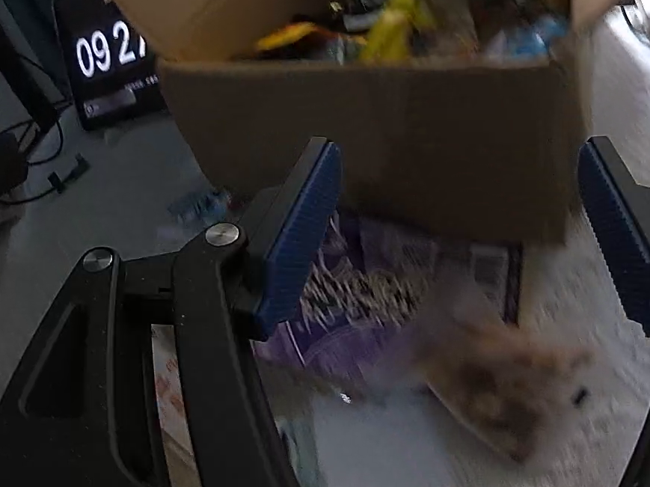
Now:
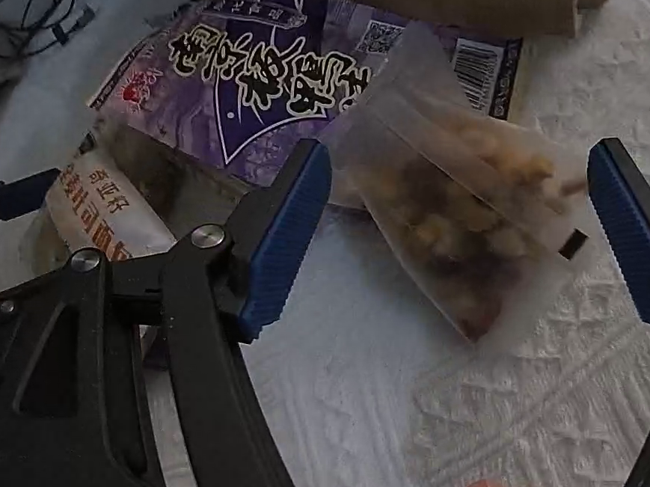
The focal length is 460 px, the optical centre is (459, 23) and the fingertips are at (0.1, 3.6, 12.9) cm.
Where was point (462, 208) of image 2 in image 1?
[507, 390]
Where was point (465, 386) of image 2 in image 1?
out of view
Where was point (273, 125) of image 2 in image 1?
[337, 332]
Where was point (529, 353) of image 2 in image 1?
[559, 465]
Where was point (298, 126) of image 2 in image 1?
[360, 335]
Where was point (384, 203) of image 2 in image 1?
[446, 389]
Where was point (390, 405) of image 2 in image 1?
out of view
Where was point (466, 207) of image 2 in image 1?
[509, 389]
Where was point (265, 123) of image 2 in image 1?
[330, 330]
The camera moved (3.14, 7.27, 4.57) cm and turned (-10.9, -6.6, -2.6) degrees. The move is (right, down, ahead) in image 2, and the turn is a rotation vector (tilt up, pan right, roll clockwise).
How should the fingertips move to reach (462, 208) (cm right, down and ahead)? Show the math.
Match in image 1: (507, 390)
Lens distortion: too large to triangulate
Estimated depth ~ 13.3 cm
Right of the camera ~ 0.1 cm
Down from the camera ~ 5.7 cm
From the fingertips = (right, down, depth) - fingertips = (0.1, 5.7, 13.3) - (0.1, 3.6, 12.9) = (0.0, 2.1, 0.4) cm
Between the fingers? no
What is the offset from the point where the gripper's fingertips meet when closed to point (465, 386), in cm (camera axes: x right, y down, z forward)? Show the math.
Match in image 1: out of view, so can't triangulate
Estimated depth ~ 11.0 cm
Right of the camera ~ 0.2 cm
Down from the camera ~ 11.3 cm
From the fingertips = (right, down, depth) - fingertips = (0.2, 11.3, 11.0) - (0.1, 3.6, 12.9) = (0.1, 7.7, -1.9) cm
Between the fingers? no
